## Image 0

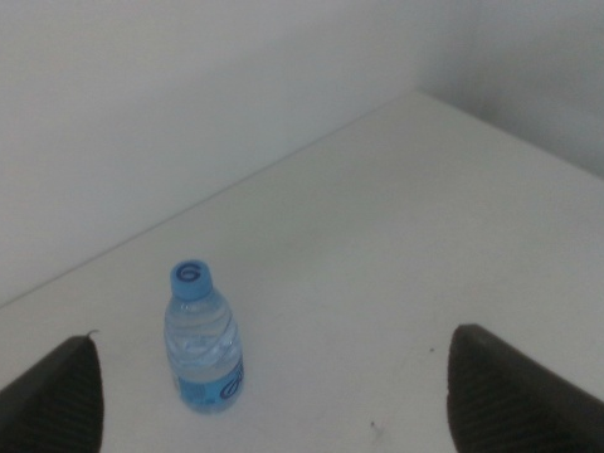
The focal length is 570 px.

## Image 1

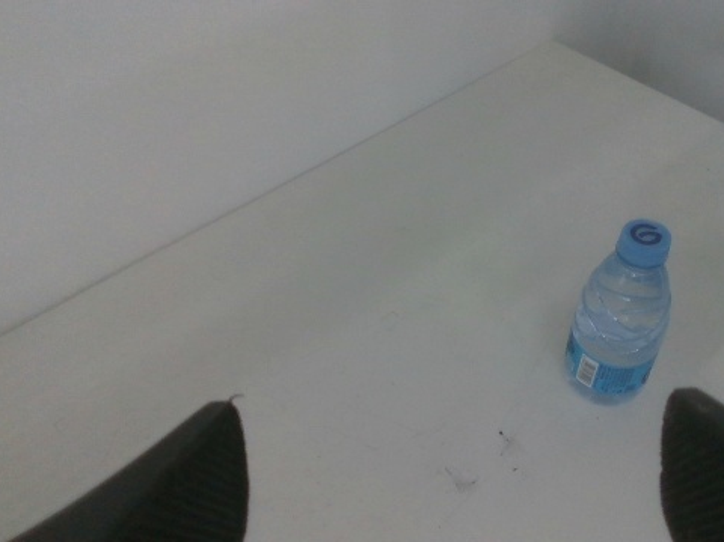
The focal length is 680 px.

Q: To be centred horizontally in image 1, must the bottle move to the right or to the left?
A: Left
